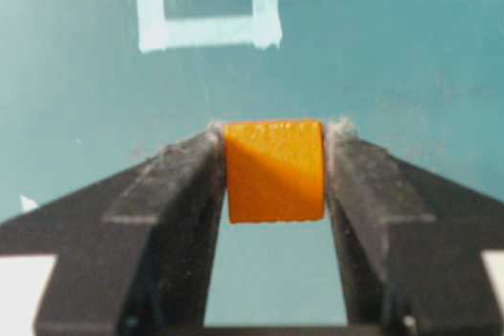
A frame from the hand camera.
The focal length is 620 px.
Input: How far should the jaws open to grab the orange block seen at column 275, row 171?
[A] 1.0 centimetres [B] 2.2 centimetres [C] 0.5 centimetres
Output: [B]
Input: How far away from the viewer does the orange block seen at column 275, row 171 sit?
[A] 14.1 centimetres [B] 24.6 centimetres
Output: [A]
